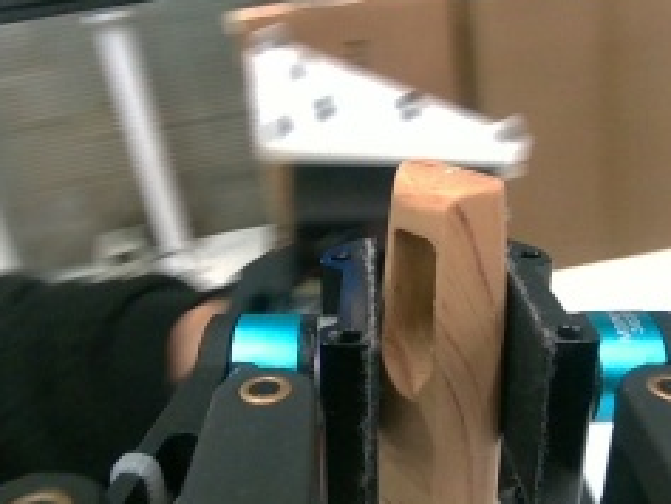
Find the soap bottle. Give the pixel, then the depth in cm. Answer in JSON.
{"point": null, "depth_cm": null}
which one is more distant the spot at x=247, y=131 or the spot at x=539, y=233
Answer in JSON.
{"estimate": "spot at x=247, y=131"}
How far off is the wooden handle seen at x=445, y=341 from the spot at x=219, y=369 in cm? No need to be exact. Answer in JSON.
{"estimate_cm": 3}
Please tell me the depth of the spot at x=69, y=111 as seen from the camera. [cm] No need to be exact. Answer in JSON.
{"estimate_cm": 232}
